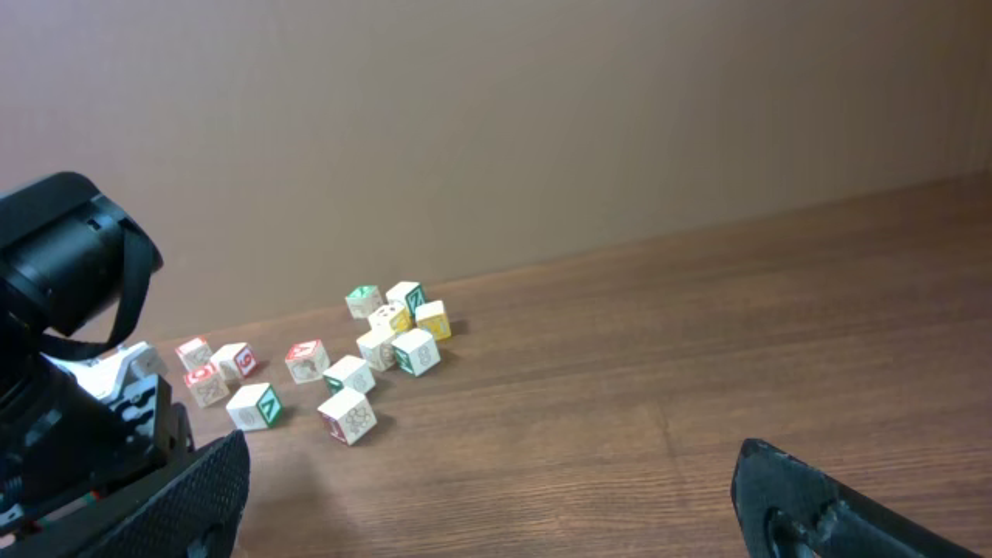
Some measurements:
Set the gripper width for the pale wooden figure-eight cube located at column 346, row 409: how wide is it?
36 mm

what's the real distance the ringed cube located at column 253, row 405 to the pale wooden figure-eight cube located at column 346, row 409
102 mm

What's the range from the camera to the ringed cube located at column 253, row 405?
437 mm

